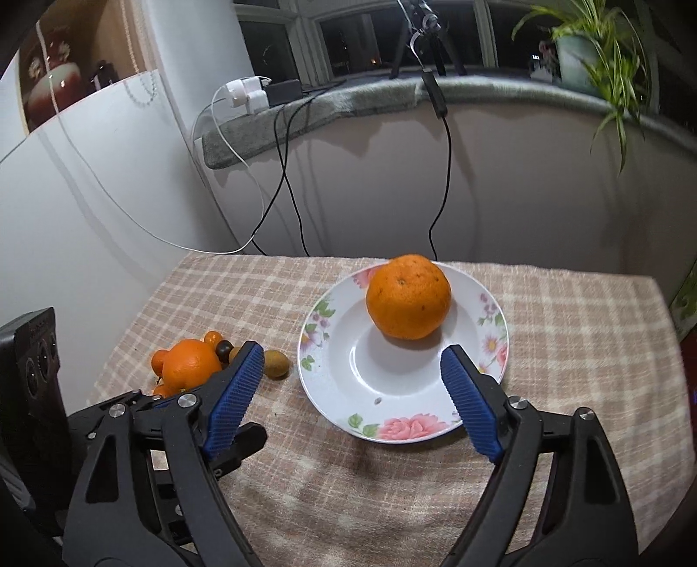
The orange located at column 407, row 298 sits 20.3 centimeters from the camera.
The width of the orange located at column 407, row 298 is 7.1 centimeters.
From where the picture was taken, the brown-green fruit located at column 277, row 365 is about 23.1 centimeters away.
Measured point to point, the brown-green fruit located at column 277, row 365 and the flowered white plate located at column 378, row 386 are 9.4 centimeters apart.
